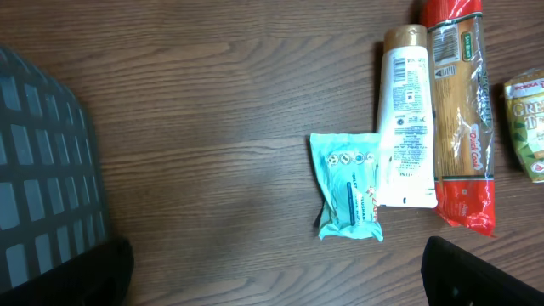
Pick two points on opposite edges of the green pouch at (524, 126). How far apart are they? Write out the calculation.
True size ≈ 12.7 cm
Edge pixels: (524, 72), (524, 169)
Size in the image = 169 − 72 = 97 px
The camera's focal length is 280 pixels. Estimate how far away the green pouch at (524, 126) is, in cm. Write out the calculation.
Depth = focal length × true size / size in the image = 280 × 12.7 / 97 = 36.7 cm
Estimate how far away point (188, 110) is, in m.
0.328
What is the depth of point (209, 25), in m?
0.334
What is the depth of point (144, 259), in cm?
31.8
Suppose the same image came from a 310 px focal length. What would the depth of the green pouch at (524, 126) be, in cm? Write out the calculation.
Depth = focal length × true size / size in the image = 310 × 12.7 / 97 = 40.6 cm
